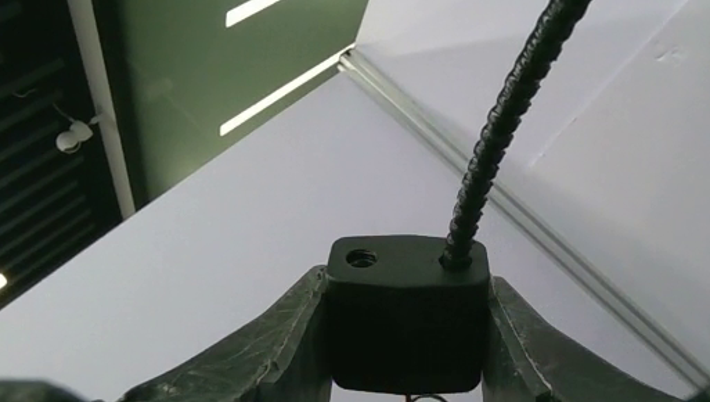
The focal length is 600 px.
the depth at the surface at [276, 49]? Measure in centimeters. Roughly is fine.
145 centimeters.
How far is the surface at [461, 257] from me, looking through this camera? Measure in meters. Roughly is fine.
0.12 meters.
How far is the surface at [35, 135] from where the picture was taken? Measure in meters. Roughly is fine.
2.05 meters.
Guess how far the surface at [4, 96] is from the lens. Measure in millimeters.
1876 millimeters.
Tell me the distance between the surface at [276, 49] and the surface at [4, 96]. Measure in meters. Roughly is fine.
0.94 meters.
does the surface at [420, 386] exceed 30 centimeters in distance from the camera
No.
